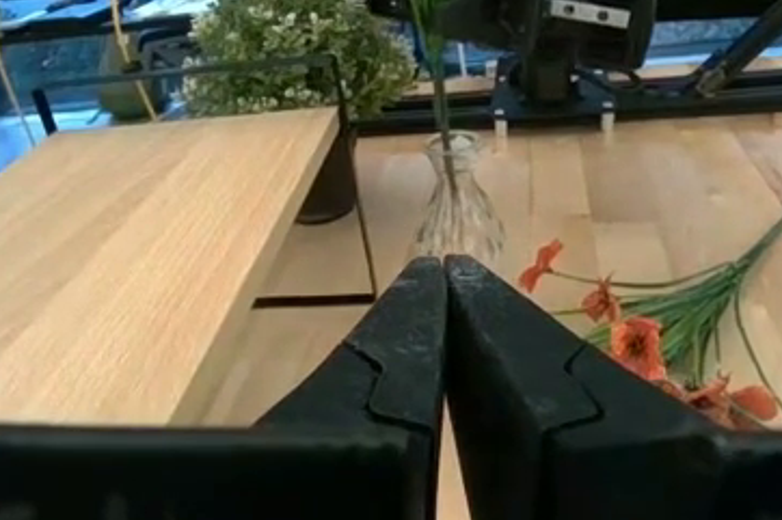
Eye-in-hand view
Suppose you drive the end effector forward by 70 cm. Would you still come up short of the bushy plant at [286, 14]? No
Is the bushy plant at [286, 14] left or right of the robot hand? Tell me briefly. The bushy plant at [286, 14] lies to the gripper's left.
